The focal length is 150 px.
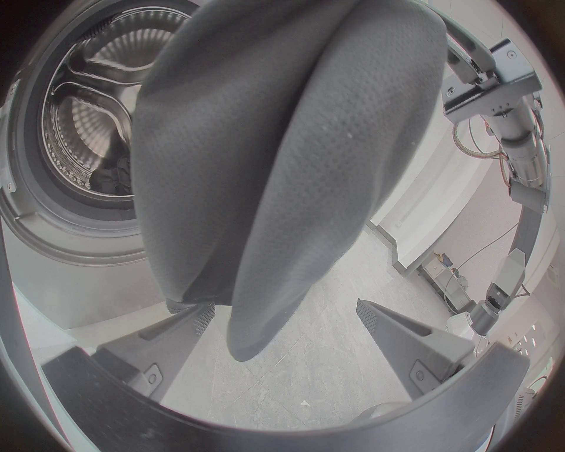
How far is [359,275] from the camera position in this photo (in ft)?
3.265

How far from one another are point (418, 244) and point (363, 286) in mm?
990

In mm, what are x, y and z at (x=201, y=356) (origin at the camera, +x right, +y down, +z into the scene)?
(-216, 352, 302)

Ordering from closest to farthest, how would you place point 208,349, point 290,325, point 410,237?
point 208,349
point 290,325
point 410,237

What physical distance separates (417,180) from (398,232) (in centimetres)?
87.7

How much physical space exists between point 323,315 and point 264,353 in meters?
0.318

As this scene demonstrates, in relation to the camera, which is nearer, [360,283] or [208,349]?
[208,349]

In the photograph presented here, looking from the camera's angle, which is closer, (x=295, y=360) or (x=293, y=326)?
(x=295, y=360)

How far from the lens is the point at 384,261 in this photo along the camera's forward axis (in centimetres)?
145.1

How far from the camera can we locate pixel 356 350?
508 millimetres

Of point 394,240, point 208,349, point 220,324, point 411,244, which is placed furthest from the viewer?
point 394,240

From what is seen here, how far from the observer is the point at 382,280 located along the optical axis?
3.642 ft

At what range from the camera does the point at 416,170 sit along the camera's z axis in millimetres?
1601

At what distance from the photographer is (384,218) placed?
219.2 cm

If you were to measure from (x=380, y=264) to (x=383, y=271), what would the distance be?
0.409ft

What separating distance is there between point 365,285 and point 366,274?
0.501 feet

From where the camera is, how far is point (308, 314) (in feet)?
1.888

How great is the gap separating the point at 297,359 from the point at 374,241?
1795 millimetres

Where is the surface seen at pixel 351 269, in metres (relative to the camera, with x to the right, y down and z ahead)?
(0.492, 0.314, 1.001)

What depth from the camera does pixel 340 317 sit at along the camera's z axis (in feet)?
2.056

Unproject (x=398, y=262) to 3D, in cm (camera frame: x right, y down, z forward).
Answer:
(130.8, 41.6, 143.1)

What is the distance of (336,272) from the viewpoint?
89.1 cm

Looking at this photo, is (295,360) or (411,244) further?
(411,244)
